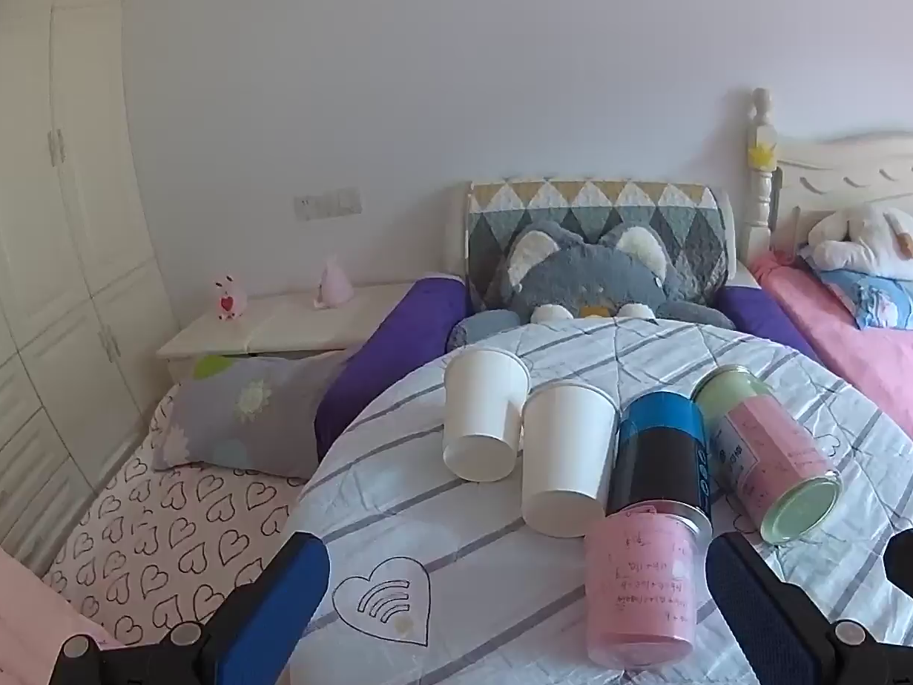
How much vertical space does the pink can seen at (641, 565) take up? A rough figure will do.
It's 6 cm tall.

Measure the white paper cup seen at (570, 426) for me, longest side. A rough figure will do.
I'd guess 11 cm.

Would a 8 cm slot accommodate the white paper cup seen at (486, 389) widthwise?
yes

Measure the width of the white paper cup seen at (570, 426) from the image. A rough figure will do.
Maybe 5 cm.

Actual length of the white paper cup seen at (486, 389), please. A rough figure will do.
I make the white paper cup seen at (486, 389) about 10 cm.

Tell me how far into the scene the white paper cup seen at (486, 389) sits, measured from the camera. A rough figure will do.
33 cm, roughly.

